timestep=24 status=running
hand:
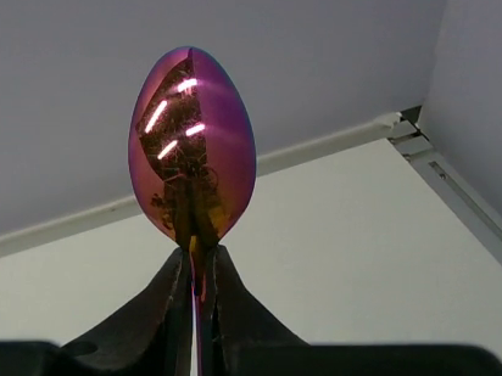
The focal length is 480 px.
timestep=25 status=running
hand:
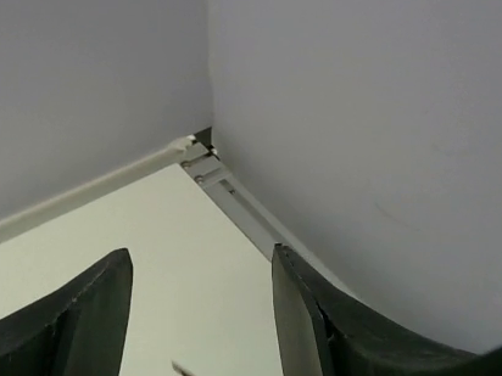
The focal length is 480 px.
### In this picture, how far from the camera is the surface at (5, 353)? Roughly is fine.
7 centimetres

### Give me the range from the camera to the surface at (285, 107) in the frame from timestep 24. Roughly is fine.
50 centimetres

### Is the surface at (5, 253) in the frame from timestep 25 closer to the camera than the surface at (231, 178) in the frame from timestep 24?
no

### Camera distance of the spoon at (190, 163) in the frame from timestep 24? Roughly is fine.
13 centimetres

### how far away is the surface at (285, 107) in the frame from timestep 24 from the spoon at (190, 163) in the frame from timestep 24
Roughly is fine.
38 centimetres

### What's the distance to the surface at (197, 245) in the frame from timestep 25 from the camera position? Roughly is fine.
46 centimetres

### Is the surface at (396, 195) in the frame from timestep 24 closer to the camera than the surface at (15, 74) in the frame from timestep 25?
no

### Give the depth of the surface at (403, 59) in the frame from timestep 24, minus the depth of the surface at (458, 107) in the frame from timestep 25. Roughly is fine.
21 centimetres

